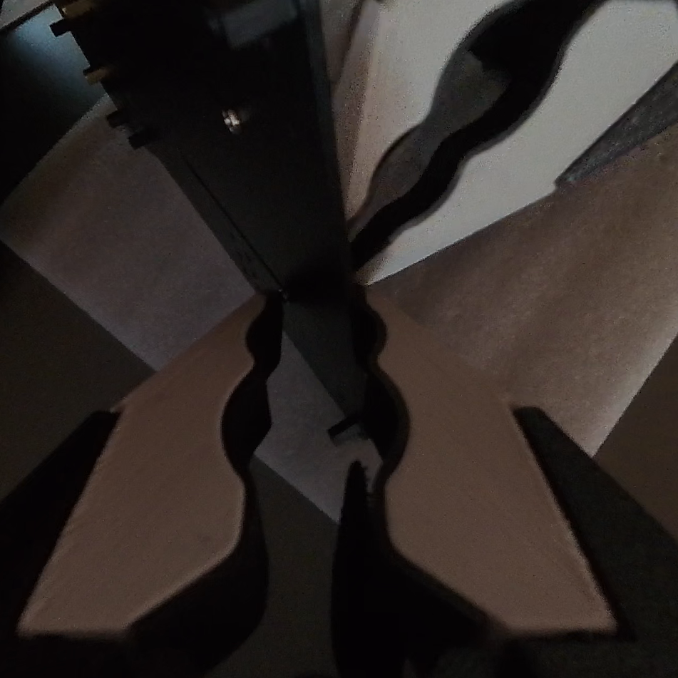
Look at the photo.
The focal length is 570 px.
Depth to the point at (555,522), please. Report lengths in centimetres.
7.6cm
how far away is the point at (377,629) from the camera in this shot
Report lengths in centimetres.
14.5cm
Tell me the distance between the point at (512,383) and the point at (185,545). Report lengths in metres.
0.115m
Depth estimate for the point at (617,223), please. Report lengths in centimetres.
17.6cm
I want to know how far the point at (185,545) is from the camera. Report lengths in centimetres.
7.0cm
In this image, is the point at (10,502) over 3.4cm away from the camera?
Yes
